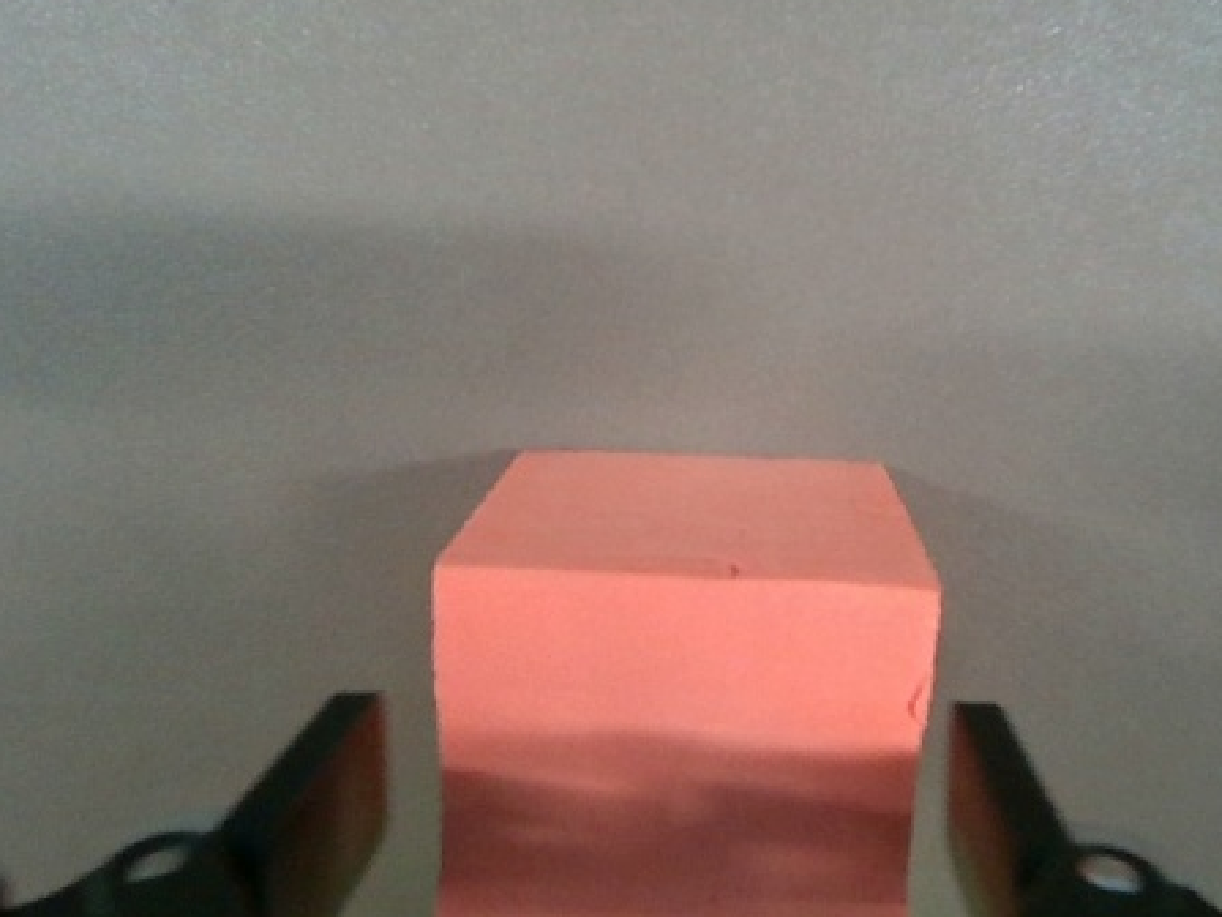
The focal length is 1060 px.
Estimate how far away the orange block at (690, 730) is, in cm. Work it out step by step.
True size: about 5.8 cm
Edge pixels: (440, 721), (920, 739)
Size in the image = sqrt((920 - 440)^2 + (739 - 721)^2) = 480 px
Distance from the camera = focal length * true size / size in the image = 1060 * 5.8 / 480 = 12.8 cm
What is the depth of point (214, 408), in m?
0.179
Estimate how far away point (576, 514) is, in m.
0.146
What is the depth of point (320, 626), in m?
0.186
